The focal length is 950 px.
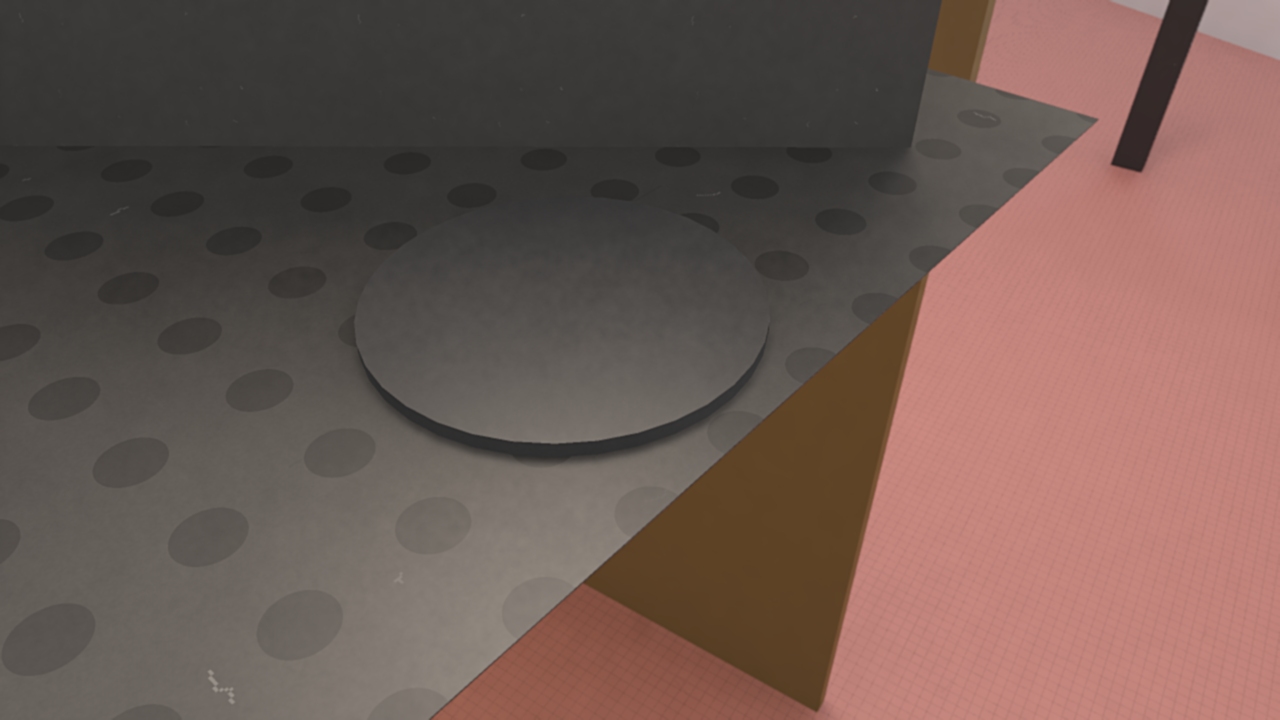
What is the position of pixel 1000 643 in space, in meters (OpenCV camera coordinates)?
(0.473, 0.372, 1.252)

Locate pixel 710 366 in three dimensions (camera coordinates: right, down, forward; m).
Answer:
(0.016, 0.001, 0.215)

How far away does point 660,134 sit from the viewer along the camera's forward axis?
30.3 centimetres

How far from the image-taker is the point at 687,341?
22.2cm

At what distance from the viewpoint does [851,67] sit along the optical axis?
29.0 centimetres

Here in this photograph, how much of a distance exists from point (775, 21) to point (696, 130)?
0.041 metres

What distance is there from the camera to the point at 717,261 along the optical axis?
248 millimetres

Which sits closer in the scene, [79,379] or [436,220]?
[79,379]

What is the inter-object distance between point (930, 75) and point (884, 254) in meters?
0.127

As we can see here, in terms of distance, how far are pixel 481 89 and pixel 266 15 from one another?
0.211ft

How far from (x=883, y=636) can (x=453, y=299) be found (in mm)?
1153

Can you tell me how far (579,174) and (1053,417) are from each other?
4.882ft

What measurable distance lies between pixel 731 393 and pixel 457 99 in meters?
0.143

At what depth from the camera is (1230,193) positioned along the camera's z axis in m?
2.180

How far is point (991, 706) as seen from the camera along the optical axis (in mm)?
1182

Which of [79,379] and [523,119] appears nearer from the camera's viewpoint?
[79,379]

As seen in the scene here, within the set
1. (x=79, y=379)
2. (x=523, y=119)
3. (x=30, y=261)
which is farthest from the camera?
(x=523, y=119)

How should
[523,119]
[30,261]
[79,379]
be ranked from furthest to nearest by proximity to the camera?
[523,119]
[30,261]
[79,379]

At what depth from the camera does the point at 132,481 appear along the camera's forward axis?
19.2cm

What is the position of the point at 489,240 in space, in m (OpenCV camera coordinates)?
(-0.040, -0.032, 0.255)

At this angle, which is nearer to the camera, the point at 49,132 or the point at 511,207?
the point at 511,207

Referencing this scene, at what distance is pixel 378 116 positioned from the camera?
0.977 feet

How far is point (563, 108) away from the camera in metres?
0.297
